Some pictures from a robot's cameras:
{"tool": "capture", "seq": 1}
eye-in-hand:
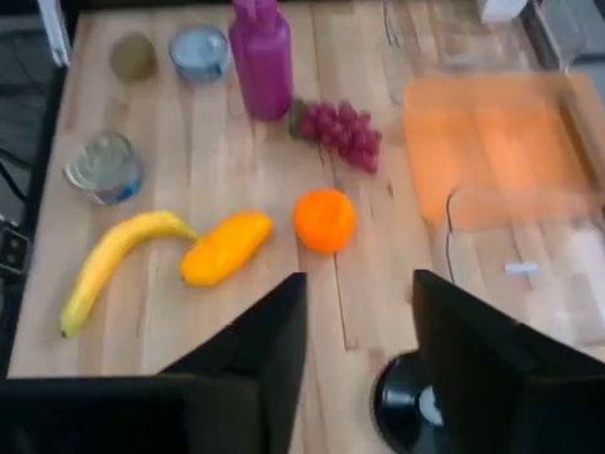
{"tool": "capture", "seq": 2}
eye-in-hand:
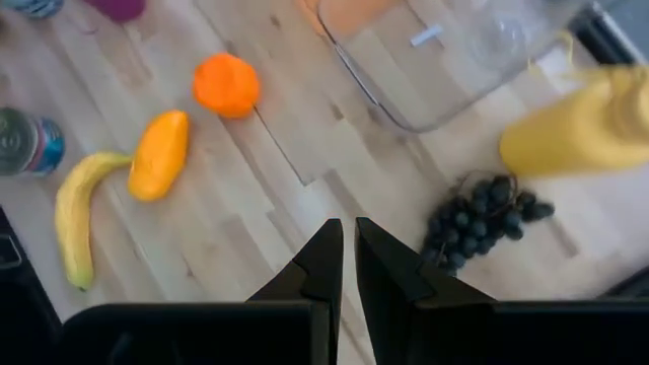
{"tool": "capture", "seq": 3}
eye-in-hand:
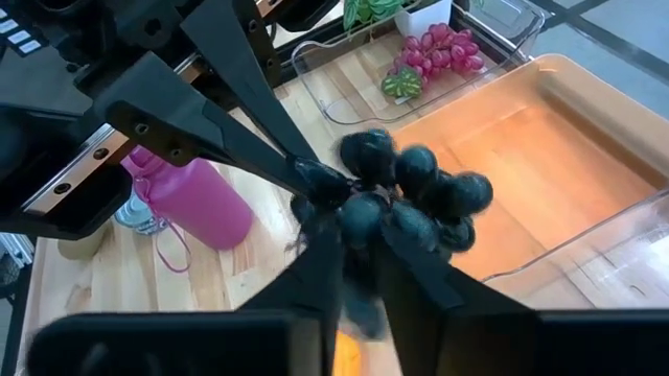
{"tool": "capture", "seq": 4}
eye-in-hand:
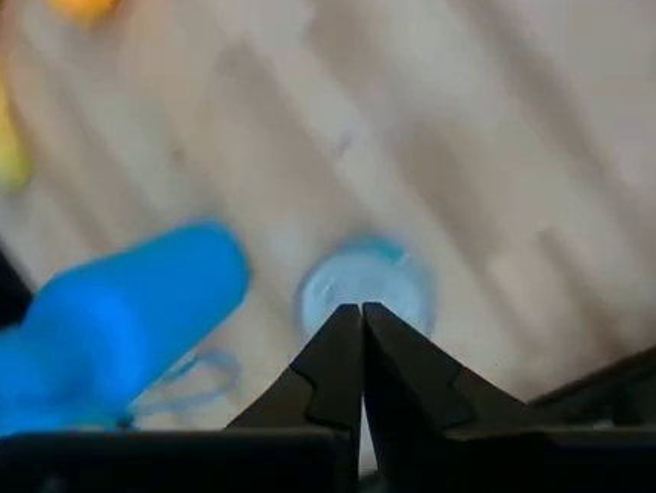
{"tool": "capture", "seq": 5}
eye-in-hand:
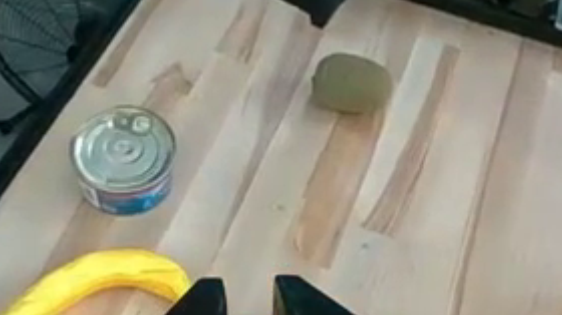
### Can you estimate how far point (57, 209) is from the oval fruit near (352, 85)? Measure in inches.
11

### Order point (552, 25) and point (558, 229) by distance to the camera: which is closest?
point (558, 229)

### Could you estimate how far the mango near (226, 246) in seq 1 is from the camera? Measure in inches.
18

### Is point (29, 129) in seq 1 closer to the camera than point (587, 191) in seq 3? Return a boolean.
false

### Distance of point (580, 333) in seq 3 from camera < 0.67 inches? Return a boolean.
false

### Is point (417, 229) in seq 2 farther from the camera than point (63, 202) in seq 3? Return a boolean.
true

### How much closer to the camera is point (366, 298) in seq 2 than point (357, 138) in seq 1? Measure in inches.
17

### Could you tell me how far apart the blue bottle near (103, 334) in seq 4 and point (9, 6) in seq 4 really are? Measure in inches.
11

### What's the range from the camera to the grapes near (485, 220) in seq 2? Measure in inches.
13

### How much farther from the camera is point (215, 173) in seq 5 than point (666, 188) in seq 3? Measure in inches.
10

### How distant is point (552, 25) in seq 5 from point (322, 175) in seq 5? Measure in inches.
12

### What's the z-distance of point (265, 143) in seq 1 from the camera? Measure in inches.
22

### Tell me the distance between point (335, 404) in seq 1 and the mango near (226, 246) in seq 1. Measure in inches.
8

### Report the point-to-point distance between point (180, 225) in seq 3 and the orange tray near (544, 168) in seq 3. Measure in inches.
16

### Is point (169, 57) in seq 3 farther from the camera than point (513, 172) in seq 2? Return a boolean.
false

